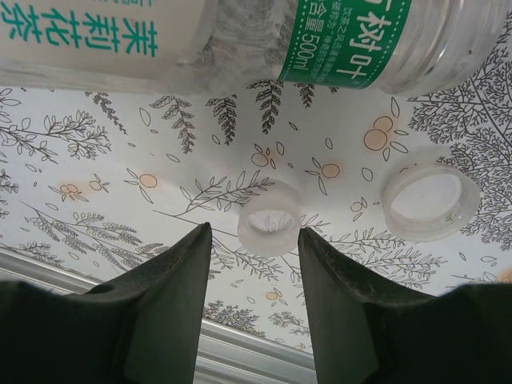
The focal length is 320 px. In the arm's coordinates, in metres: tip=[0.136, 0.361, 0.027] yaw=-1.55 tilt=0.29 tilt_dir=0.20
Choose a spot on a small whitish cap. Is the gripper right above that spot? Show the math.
Small whitish cap: pixel (270, 227)
Going straight down, the gripper lands at: (255, 212)
Gap right in the picture ≈ 0.008 m
Gap up in the picture ≈ -0.009 m
Picture right, in the arm's axes = (cos(yaw), sin(yaw)) = (cos(-1.55), sin(-1.55)) = (0.021, -1.000)
Picture up, in the arm's axes = (-sin(yaw), cos(yaw)) = (1.000, 0.021)
Move = gap right × picture right + gap up × picture up = 0.008 × (0.021, -1.000) + (-0.009) × (1.000, 0.021) = (-0.009, -0.008) m
Target = tip + move = (0.136, 0.361) + (-0.009, -0.008) = (0.127, 0.353) m
Distance to move = √((-0.009)² + (-0.008)²) = 0.012 m
Lined up (within 0.02 m)? 0.012 < 0.02, so yes
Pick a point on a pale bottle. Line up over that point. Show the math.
Pale bottle: pixel (119, 39)
Going straight down, the gripper lands at: (255, 212)
Gap right in the picture ≈ -0.024 m
Gap up in the picture ≈ 0.089 m
Picture right, in the arm's axes = (cos(yaw), sin(yaw)) = (cos(-1.55), sin(-1.55)) = (0.021, -1.000)
Picture up, in the arm's axes = (-sin(yaw), cos(yaw)) = (1.000, 0.021)
Move = gap right × picture right + gap up × picture up = -0.024 × (0.021, -1.000) + 0.089 × (1.000, 0.021) = (0.088, 0.026) m
Target = tip + move = (0.136, 0.361) + (0.088, 0.026) = (0.224, 0.387) m
Distance to move = √(0.088² + 0.026²) = 0.092 m
Already lined up (within 0.02 m)? 0.092 ≥ 0.02, so no
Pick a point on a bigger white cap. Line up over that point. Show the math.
Bigger white cap: pixel (431, 202)
Going straight down, the gripper lands at: (255, 212)
Gap right in the picture ≈ 0.085 m
Gap up in the picture ≈ 0.010 m
Picture right, in the arm's axes = (cos(yaw), sin(yaw)) = (cos(-1.55), sin(-1.55)) = (0.021, -1.000)
Picture up, in the arm's axes = (-sin(yaw), cos(yaw)) = (1.000, 0.021)
Move = gap right × picture right + gap up × picture up = 0.085 × (0.021, -1.000) + 0.010 × (1.000, 0.021) = (0.012, -0.085) m
Target = tip + move = (0.136, 0.361) + (0.012, -0.085) = (0.148, 0.276) m
Distance to move = √(0.012² + (-0.085)²) = 0.086 m
Already lined up (within 0.02 m)? 0.086 ≥ 0.02, so no
